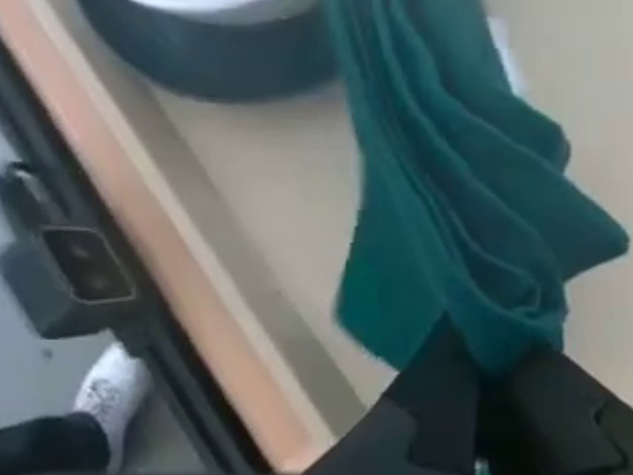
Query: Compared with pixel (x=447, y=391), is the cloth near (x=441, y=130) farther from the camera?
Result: Yes.
